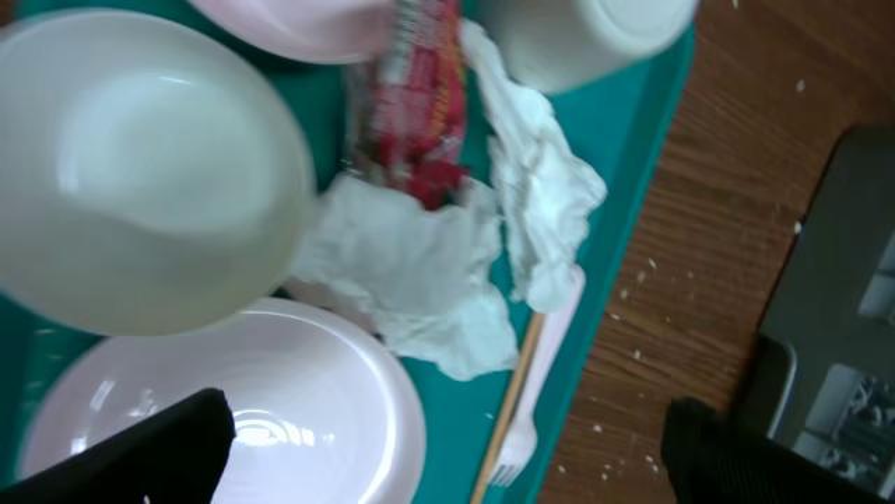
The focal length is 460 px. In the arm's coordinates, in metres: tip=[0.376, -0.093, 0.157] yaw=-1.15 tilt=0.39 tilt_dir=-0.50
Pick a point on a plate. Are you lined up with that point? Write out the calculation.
Plate: at (315, 385)
Spot straight below the gripper: (358, 261)
Offset right in the picture ≈ -0.024 m
Offset up in the picture ≈ -0.073 m
Picture right, in the arm's axes = (cos(yaw), sin(yaw)) = (cos(-1.15), sin(-1.15)) = (0.408, -0.913)
Picture up, in the arm's axes = (-sin(yaw), cos(yaw)) = (0.913, 0.408)
Move = offset right × picture right + offset up × picture up = -0.024 × (0.408, -0.913) + (-0.073) × (0.913, 0.408) = (-0.076, -0.008) m
Target = tip + move = (0.376, -0.093) + (-0.076, -0.008) = (0.300, -0.101) m
Length of the move = √((-0.076)² + (-0.008)²) = 0.076 m
Lined up (within 0.02 m)? 0.076 ≥ 0.02, so no
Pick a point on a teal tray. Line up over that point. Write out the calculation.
Teal tray: at (613, 114)
Spot straight below the gripper: (358, 261)
Offset right in the picture ≈ 0.152 m
Offset up in the picture ≈ 0.076 m
Picture right, in the arm's axes = (cos(yaw), sin(yaw)) = (cos(-1.15), sin(-1.15)) = (0.408, -0.913)
Picture up, in the arm's axes = (-sin(yaw), cos(yaw)) = (0.913, 0.408)
Move = offset right × picture right + offset up × picture up = 0.152 × (0.408, -0.913) + 0.076 × (0.913, 0.408) = (0.131, -0.108) m
Target = tip + move = (0.376, -0.093) + (0.131, -0.108) = (0.507, -0.201) m
Length of the move = √(0.131² + (-0.108)²) = 0.170 m
Lined up to begin with (within 0.02 m)? 0.170 ≥ 0.02, so no
